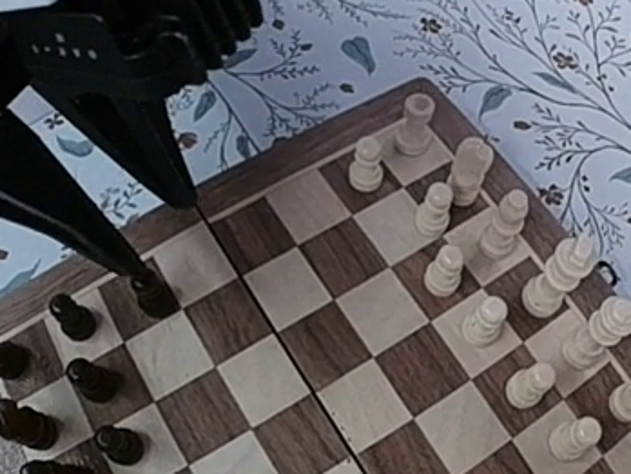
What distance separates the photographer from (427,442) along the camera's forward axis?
23.5 centimetres

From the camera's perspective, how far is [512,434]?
236mm

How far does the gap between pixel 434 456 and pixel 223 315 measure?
4.18 inches

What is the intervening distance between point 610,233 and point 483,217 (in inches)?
3.31

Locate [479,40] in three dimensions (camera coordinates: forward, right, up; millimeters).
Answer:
(373, 106, 125)

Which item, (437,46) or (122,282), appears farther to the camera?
(437,46)

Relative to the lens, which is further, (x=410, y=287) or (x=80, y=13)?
(x=410, y=287)

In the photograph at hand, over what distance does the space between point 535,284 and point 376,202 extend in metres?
0.08

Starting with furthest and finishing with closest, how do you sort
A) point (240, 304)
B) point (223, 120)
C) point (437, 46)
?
1. point (437, 46)
2. point (223, 120)
3. point (240, 304)

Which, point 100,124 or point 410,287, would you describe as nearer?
point 100,124

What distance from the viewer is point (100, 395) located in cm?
23.8

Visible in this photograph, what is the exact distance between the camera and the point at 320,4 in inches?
15.29

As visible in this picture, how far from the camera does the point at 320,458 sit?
0.764 feet

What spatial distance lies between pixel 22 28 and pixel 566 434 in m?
0.23

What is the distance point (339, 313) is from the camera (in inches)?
10.30

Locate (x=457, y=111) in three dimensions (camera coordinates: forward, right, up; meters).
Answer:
(0.314, 0.075, 0.065)

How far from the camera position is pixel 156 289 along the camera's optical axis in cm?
25.3

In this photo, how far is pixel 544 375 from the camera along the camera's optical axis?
0.22 metres

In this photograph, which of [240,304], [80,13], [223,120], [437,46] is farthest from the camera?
[437,46]

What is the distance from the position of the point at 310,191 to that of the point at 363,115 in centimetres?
5.4

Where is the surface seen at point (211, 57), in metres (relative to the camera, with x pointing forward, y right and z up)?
(0.115, -0.020, 0.035)

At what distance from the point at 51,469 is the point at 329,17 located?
309 millimetres

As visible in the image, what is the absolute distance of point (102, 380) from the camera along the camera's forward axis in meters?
0.24
